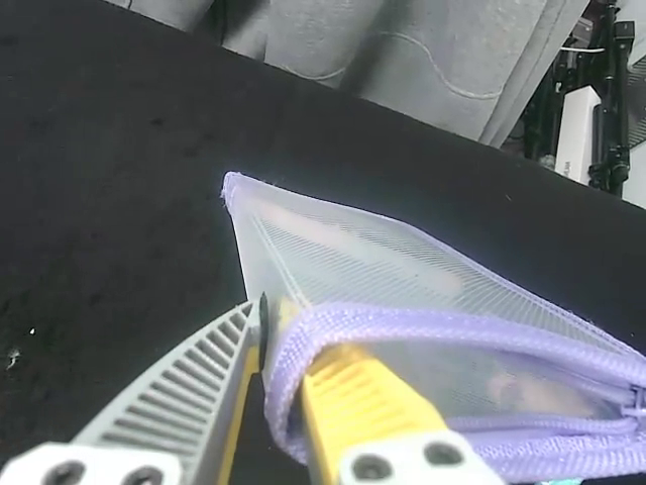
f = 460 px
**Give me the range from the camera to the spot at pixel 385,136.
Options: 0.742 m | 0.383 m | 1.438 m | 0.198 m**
0.383 m

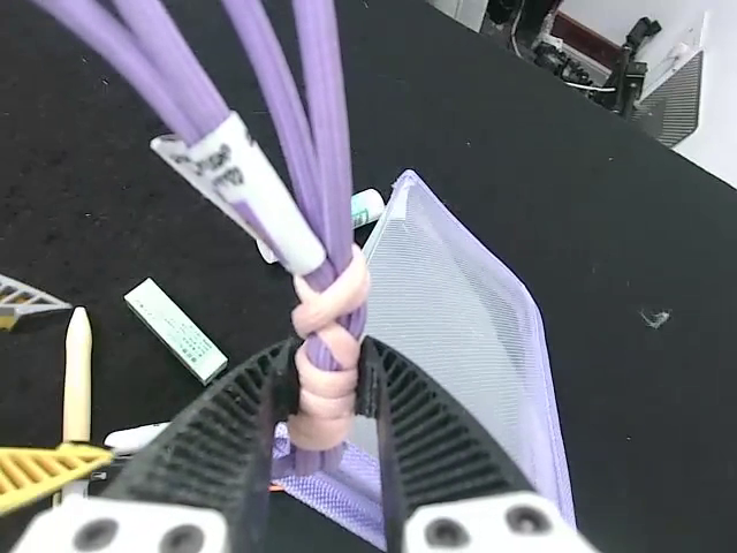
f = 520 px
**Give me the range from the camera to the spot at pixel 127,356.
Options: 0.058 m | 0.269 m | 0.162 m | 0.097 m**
0.269 m

